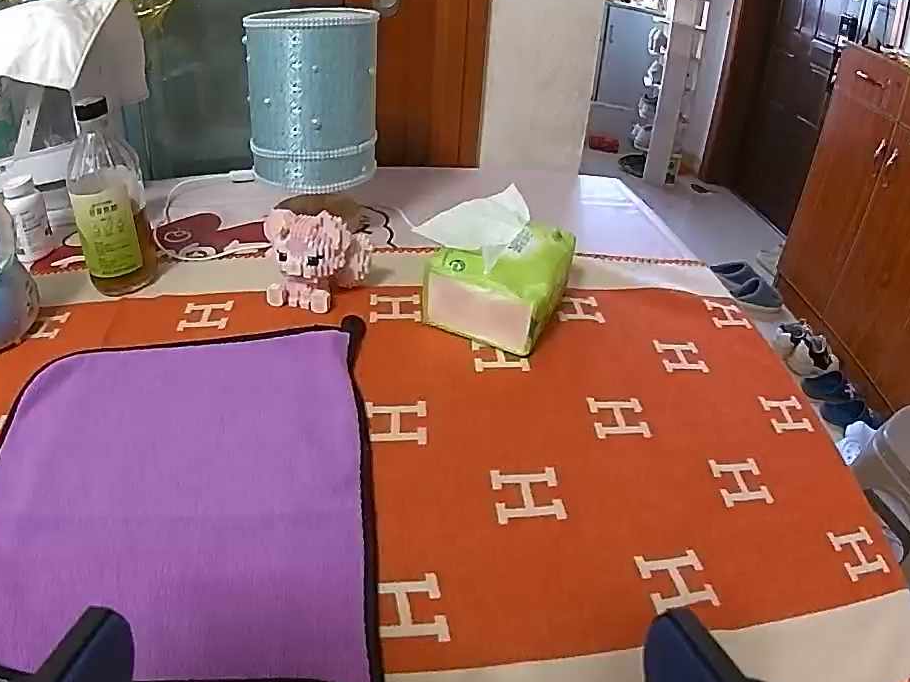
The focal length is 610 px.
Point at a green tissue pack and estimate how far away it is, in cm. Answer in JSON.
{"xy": [488, 298], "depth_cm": 47.6}
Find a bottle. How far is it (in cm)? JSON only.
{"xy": [105, 168], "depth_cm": 47.4}
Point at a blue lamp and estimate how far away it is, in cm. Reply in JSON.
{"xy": [311, 59], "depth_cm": 48.6}
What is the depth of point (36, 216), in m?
0.602
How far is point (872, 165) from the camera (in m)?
1.353
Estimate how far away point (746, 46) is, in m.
2.267
